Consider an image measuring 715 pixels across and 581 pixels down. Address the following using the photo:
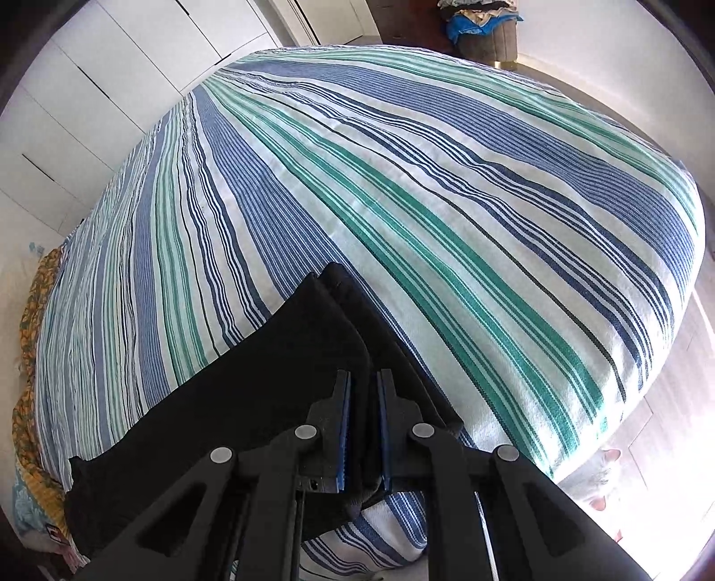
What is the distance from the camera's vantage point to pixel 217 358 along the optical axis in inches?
7.35

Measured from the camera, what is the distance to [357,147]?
230 millimetres

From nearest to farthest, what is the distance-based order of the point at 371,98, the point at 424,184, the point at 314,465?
the point at 314,465, the point at 424,184, the point at 371,98

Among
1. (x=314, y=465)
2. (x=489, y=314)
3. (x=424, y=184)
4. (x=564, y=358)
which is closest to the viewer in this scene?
(x=314, y=465)

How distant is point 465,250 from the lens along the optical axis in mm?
152

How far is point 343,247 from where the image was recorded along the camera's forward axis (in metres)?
0.194

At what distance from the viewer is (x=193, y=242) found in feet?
0.942

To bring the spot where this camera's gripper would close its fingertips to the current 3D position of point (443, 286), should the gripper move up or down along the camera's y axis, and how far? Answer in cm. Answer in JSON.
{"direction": "up", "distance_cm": 4.8}

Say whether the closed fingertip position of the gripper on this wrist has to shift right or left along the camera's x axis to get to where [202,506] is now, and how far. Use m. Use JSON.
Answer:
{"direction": "left", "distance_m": 0.040}

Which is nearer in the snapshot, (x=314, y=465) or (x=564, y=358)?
(x=314, y=465)

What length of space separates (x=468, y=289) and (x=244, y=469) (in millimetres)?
134

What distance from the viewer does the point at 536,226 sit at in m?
0.136

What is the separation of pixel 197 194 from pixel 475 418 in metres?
0.427

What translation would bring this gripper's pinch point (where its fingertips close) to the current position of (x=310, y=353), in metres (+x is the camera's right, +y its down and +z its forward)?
(-0.029, -0.009, 0.029)

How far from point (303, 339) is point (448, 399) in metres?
0.090

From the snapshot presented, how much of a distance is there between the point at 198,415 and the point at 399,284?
176mm

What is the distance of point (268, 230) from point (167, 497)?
0.751 feet

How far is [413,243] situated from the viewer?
0.169m

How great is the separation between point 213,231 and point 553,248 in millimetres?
320

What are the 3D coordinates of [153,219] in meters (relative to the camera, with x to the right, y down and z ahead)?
(-0.373, -0.159, 0.377)

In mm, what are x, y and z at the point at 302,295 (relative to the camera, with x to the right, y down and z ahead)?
(-36, -7, 175)

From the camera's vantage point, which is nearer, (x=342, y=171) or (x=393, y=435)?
(x=393, y=435)

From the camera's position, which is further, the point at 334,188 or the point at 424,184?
the point at 334,188

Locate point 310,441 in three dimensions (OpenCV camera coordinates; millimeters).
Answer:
(-14, 40, 74)

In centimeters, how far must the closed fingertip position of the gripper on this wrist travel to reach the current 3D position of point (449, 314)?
5.9

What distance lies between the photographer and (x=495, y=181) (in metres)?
0.160

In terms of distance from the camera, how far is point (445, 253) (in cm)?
15.9
